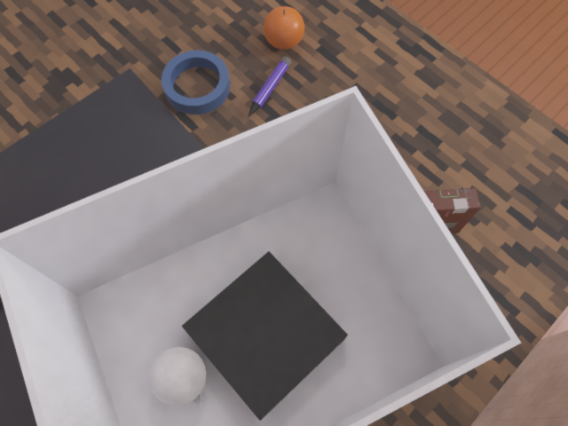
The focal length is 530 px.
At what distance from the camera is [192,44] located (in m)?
0.86

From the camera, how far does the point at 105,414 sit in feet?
1.96

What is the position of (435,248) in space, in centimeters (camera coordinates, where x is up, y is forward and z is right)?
(-3.6, 53.2, 15.3)

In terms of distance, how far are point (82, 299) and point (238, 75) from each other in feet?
1.34

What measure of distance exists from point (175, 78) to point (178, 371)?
18.09 inches

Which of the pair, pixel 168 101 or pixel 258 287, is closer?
pixel 258 287

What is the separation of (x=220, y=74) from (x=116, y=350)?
1.404ft

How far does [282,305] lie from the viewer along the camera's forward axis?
2.142ft

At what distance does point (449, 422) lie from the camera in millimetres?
640

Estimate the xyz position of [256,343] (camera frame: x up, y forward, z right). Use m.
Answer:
(-0.158, 0.635, -0.033)

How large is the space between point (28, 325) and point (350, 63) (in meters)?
0.60

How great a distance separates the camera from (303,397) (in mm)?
648

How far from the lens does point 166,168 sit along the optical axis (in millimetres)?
526

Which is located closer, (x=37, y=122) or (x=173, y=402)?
(x=173, y=402)

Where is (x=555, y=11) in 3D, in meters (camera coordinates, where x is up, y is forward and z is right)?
(0.678, 1.773, 0.914)

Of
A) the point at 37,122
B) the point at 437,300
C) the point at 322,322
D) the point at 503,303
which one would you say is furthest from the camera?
the point at 37,122

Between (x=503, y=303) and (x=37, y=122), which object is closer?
(x=503, y=303)

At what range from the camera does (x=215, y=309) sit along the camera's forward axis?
2.138ft

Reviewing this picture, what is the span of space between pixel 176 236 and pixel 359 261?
0.811 ft

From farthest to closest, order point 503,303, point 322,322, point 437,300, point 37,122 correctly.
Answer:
point 37,122
point 503,303
point 322,322
point 437,300

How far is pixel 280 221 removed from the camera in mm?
737

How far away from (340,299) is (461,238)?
0.634 feet

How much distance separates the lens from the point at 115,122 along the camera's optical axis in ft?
2.63
